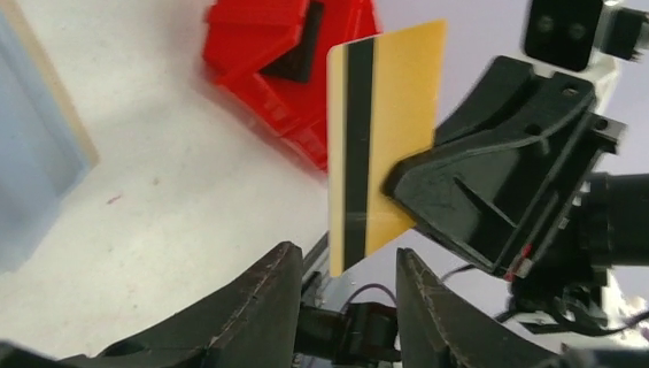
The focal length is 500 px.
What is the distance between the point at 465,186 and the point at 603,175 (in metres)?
0.140

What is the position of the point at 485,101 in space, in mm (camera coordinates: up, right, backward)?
(39, 77, -234)

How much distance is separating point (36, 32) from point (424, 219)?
0.216m

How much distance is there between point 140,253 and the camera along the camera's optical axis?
1.175ft

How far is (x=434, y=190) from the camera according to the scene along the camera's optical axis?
0.628ft

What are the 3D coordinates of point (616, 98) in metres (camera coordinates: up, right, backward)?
(0.124, 0.424, -0.691)

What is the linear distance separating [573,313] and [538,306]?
2.8cm

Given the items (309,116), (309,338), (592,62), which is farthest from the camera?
(309,338)

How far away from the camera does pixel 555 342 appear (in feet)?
1.120

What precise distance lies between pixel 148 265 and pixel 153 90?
124mm

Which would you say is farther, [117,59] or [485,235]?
[117,59]

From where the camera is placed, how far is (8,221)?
249mm

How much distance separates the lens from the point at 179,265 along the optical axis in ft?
1.325

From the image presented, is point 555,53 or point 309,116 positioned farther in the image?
point 309,116

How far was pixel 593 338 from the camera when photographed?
34.7 centimetres

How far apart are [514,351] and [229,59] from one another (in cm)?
35.3

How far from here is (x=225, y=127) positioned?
0.445m

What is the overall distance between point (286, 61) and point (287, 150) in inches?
5.03

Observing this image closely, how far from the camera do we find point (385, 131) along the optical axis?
16.7cm

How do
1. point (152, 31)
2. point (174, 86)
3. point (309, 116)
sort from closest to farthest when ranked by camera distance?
point (152, 31) → point (174, 86) → point (309, 116)

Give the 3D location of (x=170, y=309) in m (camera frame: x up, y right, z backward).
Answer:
(-0.100, -0.121, -0.400)

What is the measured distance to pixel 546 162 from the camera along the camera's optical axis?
22.4 cm

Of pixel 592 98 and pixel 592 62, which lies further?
pixel 592 62
